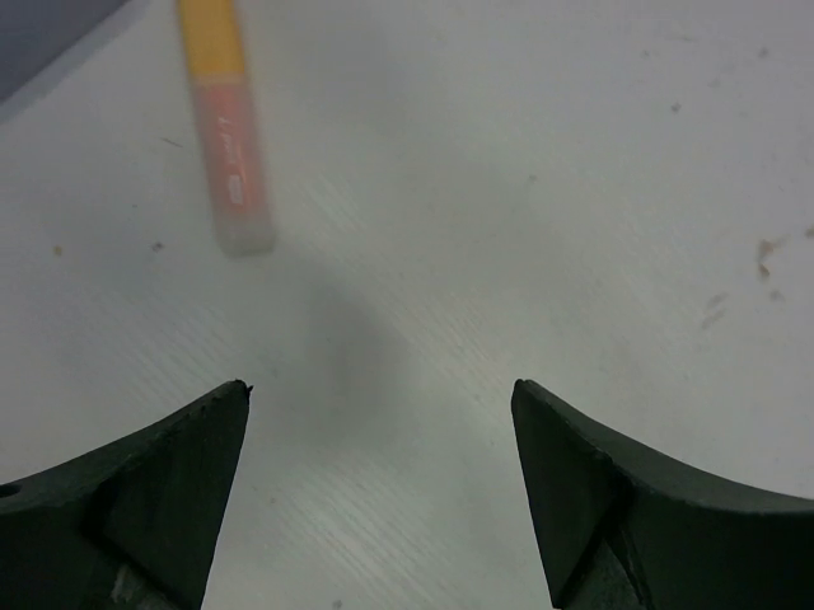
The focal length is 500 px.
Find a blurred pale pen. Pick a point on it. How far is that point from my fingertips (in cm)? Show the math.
Where the fingertips would meet: pixel (387, 390), depth ≈ 14.8 cm
Blurred pale pen: pixel (230, 127), depth ≈ 22.2 cm
Ahead = object depth - fingertip depth = 22.2 - 14.8 = 7.4 cm
Right of the fingertips ≈ -7.5 cm
Down from the fingertips ≈ -10.6 cm
Total distance = sqrt(ahead^2 + right^2 + down^2) = sqrt(7.4^2 + (-7.5)^2 + (-10.6)^2) = 14.9 cm
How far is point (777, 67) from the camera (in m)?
0.270
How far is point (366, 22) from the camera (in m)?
0.238
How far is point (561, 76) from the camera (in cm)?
25.2
